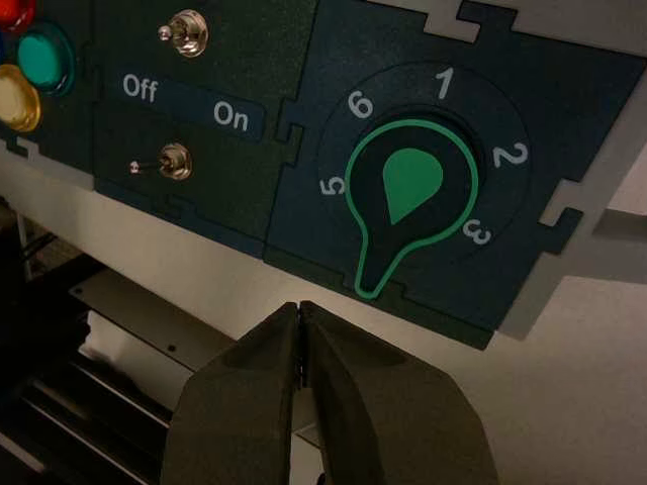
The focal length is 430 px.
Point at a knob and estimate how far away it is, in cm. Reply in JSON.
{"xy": [411, 186], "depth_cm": 13.6}
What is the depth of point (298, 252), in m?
0.185
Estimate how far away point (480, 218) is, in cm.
15.0
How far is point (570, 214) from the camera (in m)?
0.138
